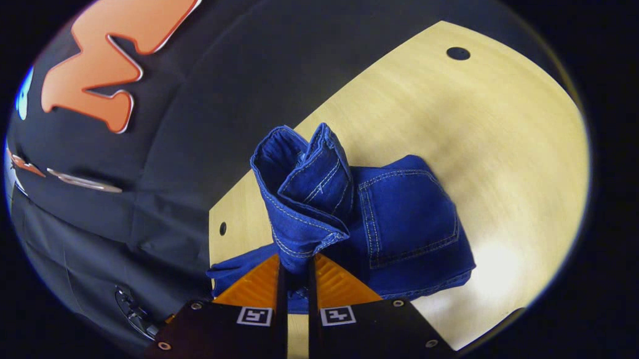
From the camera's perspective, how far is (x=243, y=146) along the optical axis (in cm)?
48.5

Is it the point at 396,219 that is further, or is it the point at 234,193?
the point at 234,193

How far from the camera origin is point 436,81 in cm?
28.0

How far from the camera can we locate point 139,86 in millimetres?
195

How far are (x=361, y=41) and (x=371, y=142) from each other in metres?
0.254

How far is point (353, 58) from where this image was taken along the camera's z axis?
0.349m

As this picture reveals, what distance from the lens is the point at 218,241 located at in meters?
0.630

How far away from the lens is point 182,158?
0.419 m

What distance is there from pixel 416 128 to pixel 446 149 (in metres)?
0.069

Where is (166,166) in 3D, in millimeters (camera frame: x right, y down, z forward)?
(-411, -37, 415)

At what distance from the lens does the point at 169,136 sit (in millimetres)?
335

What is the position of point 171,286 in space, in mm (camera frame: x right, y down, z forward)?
(-778, 699, 694)

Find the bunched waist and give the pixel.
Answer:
(304,192)

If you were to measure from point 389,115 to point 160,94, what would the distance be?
433 millimetres

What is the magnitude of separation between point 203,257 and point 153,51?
40.75 inches

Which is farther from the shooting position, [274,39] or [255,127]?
[255,127]

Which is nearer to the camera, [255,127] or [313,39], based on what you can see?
[313,39]

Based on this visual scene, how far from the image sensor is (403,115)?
31.3 cm
